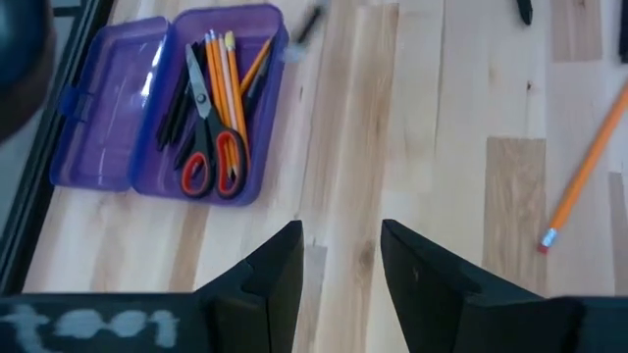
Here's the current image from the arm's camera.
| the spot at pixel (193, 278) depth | 31.9 centimeters. |
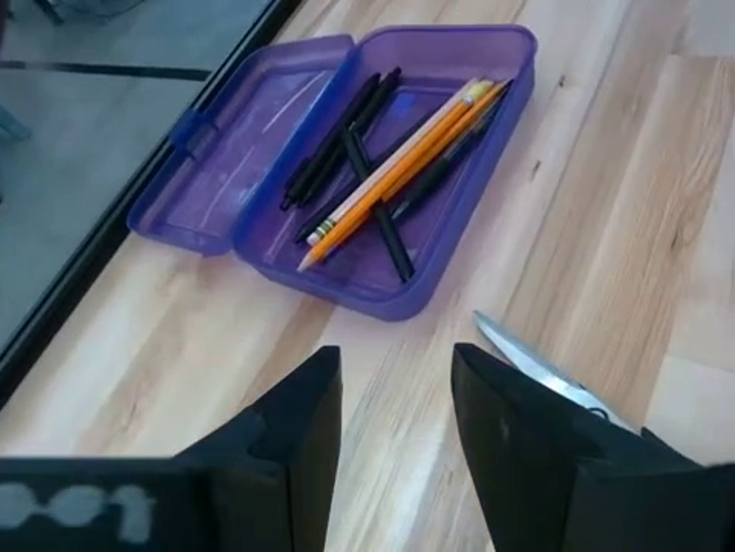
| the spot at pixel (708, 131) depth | 28.6 centimeters. |
